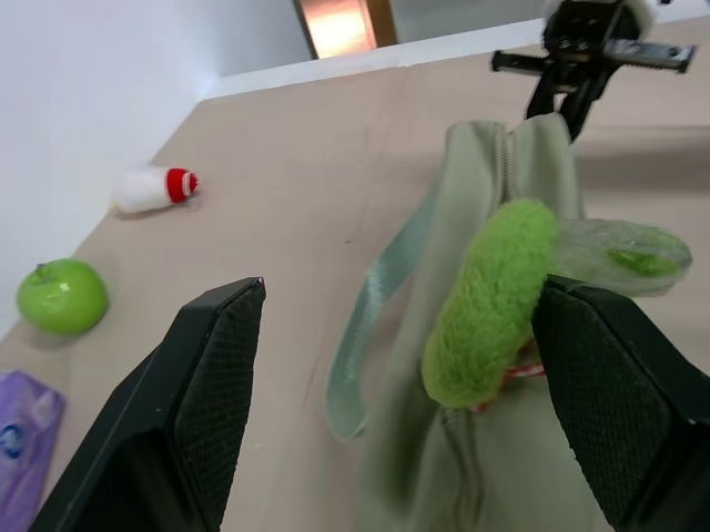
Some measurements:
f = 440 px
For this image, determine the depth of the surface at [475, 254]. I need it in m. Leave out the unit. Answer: 0.096
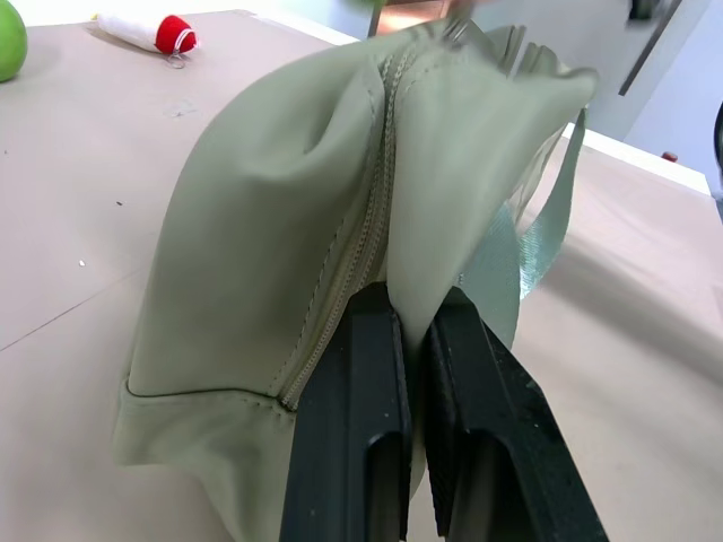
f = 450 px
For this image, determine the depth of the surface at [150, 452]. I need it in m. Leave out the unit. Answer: 0.132
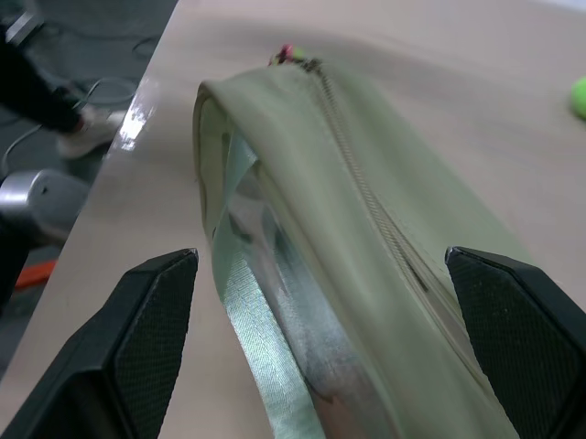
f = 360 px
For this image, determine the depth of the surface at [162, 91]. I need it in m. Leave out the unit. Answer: 0.351
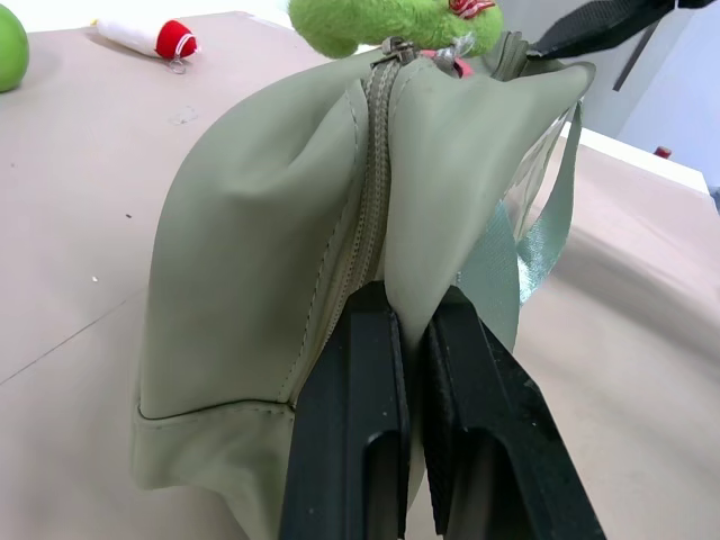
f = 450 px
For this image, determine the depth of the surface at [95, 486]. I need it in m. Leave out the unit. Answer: 0.160
